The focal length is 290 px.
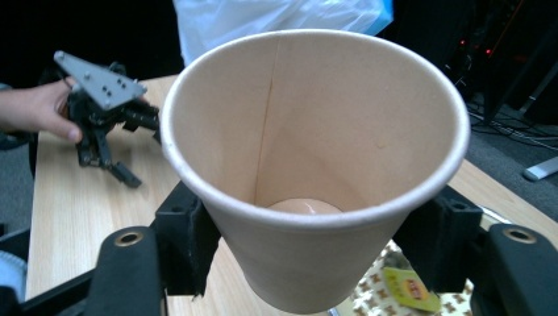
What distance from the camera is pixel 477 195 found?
414 millimetres

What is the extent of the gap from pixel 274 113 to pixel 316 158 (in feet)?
0.113

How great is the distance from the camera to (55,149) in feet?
1.403

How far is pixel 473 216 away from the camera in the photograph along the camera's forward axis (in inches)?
2.67

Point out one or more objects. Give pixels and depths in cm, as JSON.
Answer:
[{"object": "paper cup", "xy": [316, 163], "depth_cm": 13.9}]

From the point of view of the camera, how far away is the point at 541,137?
162.6 cm

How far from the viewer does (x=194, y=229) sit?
2.74 inches

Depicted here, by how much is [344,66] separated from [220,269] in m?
0.275

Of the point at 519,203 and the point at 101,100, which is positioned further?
the point at 519,203

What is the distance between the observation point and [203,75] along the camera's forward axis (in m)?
0.079

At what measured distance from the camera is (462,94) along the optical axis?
1.837 m

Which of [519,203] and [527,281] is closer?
[527,281]

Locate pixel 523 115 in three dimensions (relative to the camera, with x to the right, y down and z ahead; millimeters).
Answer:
(1541, -274, 1779)

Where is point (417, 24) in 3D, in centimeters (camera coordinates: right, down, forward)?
(77.5, -74.5, 156.9)

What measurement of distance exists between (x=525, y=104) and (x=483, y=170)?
780mm

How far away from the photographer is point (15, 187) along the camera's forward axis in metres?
1.224

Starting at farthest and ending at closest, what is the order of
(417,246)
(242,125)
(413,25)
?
(413,25) > (242,125) > (417,246)
